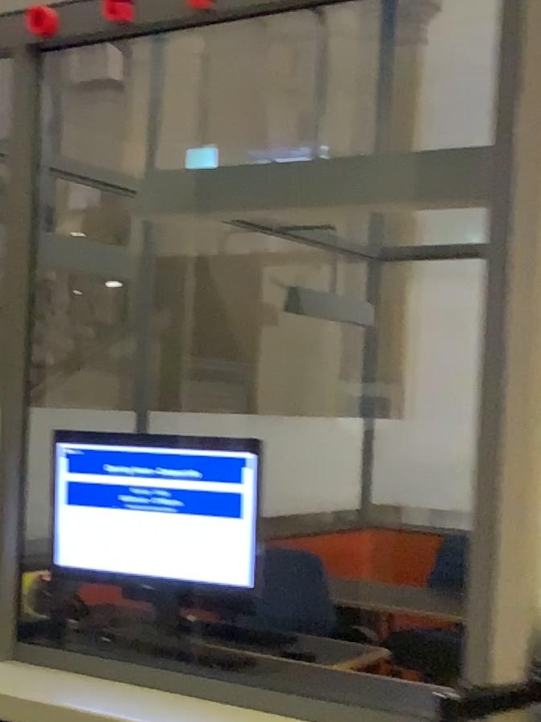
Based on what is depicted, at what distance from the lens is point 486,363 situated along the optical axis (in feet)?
7.53

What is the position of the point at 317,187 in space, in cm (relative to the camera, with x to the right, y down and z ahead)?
(10, -38, 288)

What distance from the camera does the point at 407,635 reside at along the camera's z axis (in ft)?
9.60

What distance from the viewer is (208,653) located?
9.40ft

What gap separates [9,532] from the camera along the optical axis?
2.89 m

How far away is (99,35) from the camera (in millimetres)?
2824

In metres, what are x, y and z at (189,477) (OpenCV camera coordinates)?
(-0.18, 0.27, 2.92)

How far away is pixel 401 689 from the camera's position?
2.58 m

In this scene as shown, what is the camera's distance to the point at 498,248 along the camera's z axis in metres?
2.29

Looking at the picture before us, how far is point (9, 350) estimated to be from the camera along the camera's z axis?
9.42 ft

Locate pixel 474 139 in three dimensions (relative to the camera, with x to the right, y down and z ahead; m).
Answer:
(0.42, -0.46, 2.75)

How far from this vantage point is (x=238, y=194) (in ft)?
9.85
